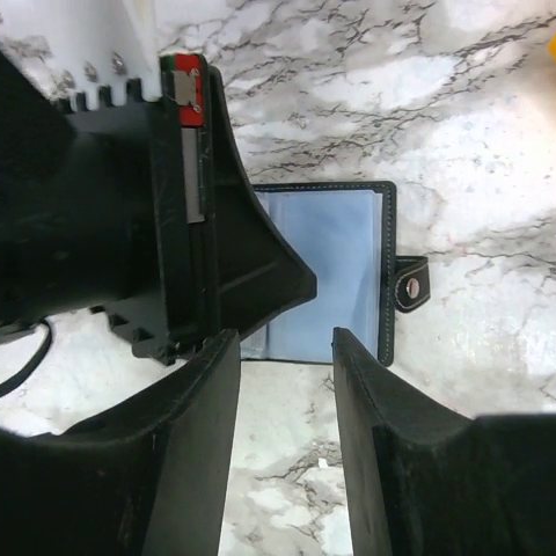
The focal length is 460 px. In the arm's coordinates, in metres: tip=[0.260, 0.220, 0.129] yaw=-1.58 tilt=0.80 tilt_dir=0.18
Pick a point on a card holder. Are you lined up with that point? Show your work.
Card holder: at (337, 225)
Spot straight below the gripper: (330, 296)
Error right in the picture ≈ 0.006 m
Error up in the picture ≈ 0.040 m
Picture right, in the arm's axes = (cos(yaw), sin(yaw)) = (cos(-1.58), sin(-1.58)) = (-0.009, -1.000)
Picture up, in the arm's axes = (-sin(yaw), cos(yaw)) = (1.000, -0.009)
Move = error right * picture right + error up * picture up = 0.006 * (-0.009, -1.000) + 0.040 * (1.000, -0.009) = (0.040, -0.006) m
New position = tip + move = (0.260, 0.220) + (0.040, -0.006) = (0.300, 0.214) m
Length of the move = sqrt(0.040^2 + (-0.006)^2) = 0.040 m
Lined up (within 0.02 m)? 0.040 >= 0.02, so no
